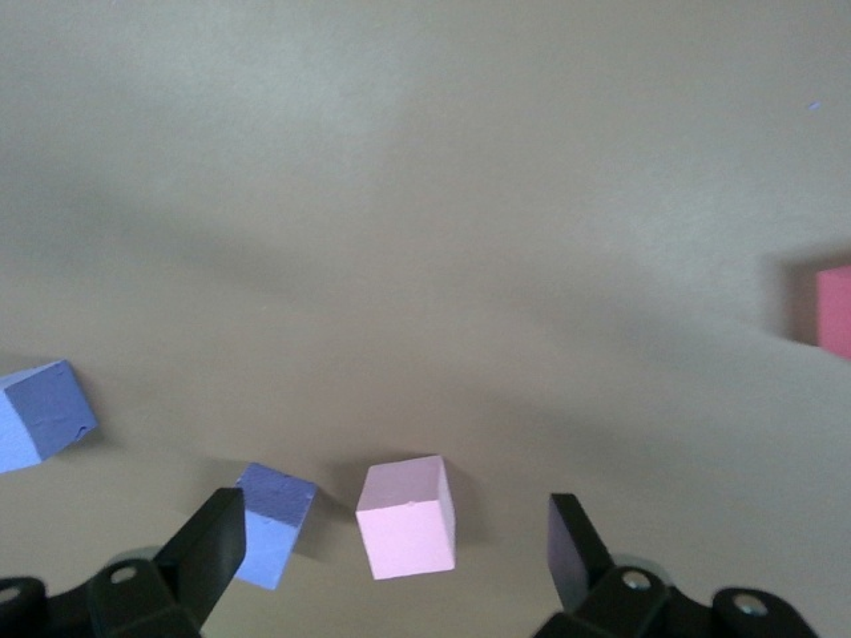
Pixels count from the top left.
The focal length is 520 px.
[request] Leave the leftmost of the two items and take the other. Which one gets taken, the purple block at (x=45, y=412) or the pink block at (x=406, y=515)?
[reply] The pink block
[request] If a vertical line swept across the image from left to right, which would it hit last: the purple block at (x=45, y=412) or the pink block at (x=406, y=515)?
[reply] The pink block
